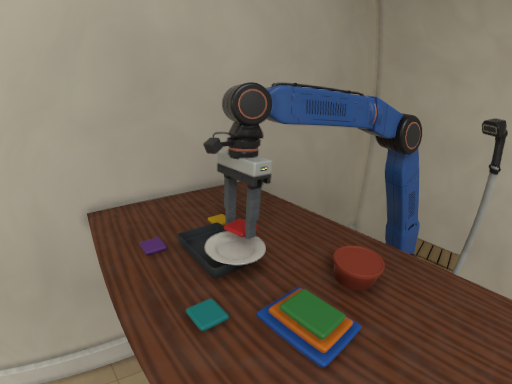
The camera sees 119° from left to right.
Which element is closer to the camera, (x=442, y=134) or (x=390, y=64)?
(x=442, y=134)

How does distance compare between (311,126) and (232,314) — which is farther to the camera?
(311,126)

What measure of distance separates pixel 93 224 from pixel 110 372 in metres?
0.82

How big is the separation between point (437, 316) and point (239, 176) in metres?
0.53

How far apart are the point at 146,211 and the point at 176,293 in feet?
1.38

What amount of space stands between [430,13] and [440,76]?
1.869ft

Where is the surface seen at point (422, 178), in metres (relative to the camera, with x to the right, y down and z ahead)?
(1.381, -0.112, 1.716)

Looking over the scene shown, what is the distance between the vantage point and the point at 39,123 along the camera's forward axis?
20.86 inches

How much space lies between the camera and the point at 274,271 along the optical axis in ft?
1.78

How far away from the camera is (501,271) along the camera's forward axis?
1205mm

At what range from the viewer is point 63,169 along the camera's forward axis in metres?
0.63

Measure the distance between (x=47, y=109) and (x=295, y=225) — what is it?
2.882 ft

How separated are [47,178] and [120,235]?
13.17 inches

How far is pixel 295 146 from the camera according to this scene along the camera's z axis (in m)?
1.35

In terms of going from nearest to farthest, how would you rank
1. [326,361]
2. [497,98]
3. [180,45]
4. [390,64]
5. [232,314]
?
[326,361] < [232,314] < [180,45] < [497,98] < [390,64]

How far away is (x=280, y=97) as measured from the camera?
1.506ft

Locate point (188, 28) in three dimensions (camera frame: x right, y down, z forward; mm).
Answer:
(-252, -610, 754)

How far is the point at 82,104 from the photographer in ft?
2.01

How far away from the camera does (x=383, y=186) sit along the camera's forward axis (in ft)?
6.60

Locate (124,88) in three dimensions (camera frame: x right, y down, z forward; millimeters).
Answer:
(-439, -345, 690)

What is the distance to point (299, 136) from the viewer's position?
4.431ft

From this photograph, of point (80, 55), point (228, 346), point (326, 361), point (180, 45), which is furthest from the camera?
point (180, 45)

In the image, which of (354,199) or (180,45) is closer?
(180,45)
